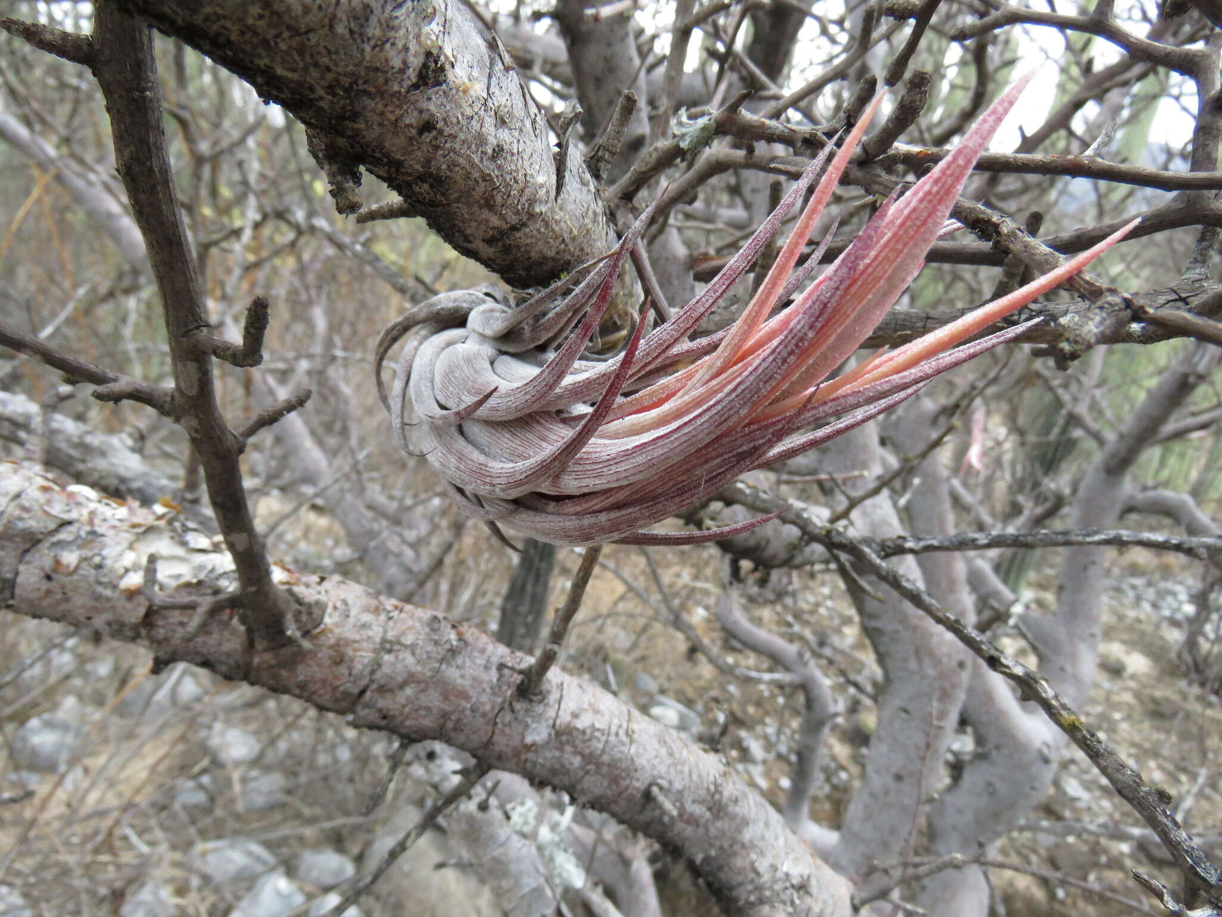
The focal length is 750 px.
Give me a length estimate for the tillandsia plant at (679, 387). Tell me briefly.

Measured end to end, the tillandsia plant at (679, 387) is approximately 200 millimetres.

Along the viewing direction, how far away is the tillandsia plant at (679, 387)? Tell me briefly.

Looking through the camera, the tillandsia plant at (679, 387) is about 210 millimetres away.

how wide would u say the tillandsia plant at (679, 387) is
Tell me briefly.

The breadth of the tillandsia plant at (679, 387) is about 88 millimetres.

